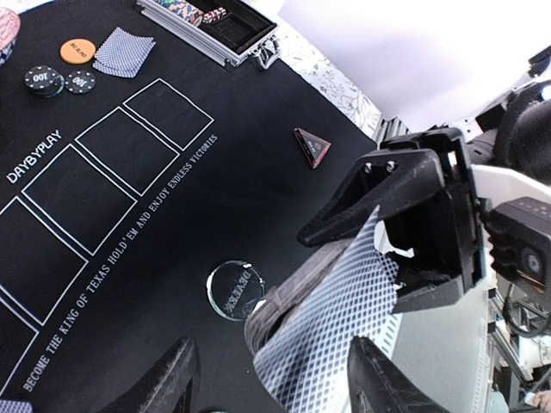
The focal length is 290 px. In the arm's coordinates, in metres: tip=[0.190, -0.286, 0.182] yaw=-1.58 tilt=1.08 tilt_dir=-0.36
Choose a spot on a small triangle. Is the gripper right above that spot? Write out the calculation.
Small triangle: at (314, 146)
Where the gripper would land: (274, 351)
Error right in the image ≈ 0.174 m
Error up in the image ≈ 0.293 m
Image right, in the arm's axes = (cos(yaw), sin(yaw)) = (cos(-1.58), sin(-1.58)) = (-0.009, -1.000)
Image up, in the arm's axes = (-sin(yaw), cos(yaw)) = (1.000, -0.009)
Move = error right × image right + error up × image up = 0.174 × (-0.009, -1.000) + 0.293 × (1.000, -0.009) = (0.291, -0.177) m
Goal = tip + move = (0.190, -0.286) + (0.291, -0.177) = (0.481, -0.463) m
Distance to move = √(0.291² + (-0.177)²) = 0.341 m
Lined up (within 0.02 m)? 0.341 ≥ 0.02, so no
